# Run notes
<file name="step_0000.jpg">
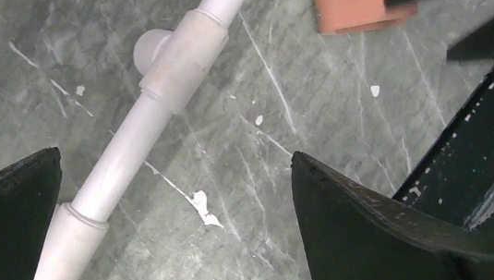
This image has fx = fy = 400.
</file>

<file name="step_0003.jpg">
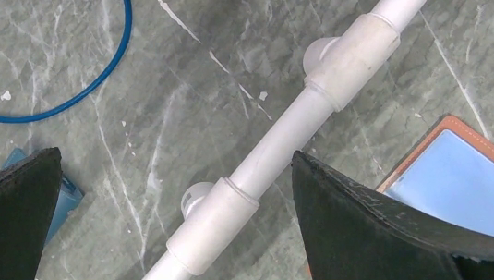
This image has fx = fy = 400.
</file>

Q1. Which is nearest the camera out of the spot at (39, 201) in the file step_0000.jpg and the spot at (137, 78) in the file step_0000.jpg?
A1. the spot at (39, 201) in the file step_0000.jpg

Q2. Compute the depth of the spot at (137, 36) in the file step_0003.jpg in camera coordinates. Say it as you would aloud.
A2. thirty-six centimetres

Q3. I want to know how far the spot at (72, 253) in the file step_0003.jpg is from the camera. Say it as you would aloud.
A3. thirty-five centimetres

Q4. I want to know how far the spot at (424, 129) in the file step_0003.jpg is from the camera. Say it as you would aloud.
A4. thirty-two centimetres

